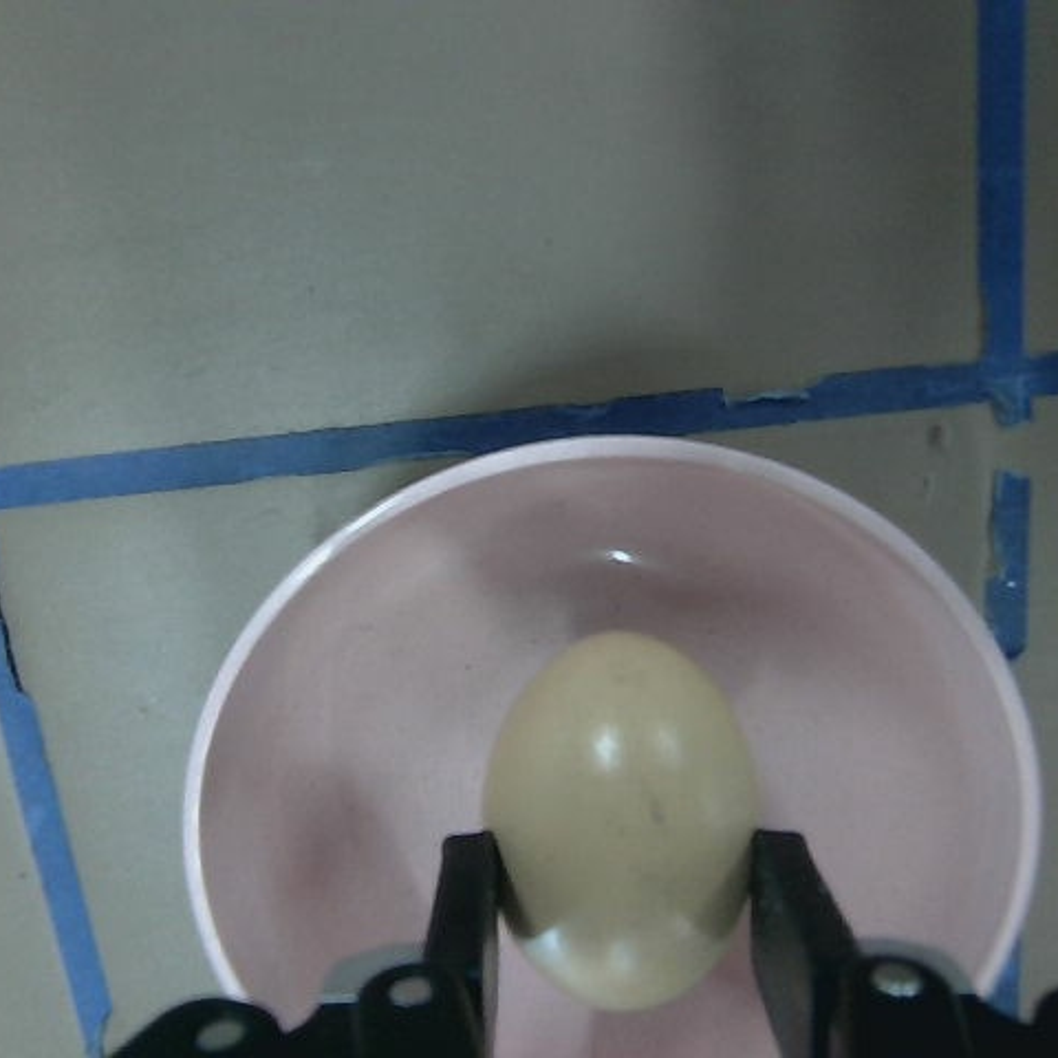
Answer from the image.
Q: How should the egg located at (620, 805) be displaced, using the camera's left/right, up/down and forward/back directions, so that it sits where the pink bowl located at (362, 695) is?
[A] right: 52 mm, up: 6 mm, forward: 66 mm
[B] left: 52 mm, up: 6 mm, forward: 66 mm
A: [B] left: 52 mm, up: 6 mm, forward: 66 mm
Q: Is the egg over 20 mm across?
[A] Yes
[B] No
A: [A] Yes
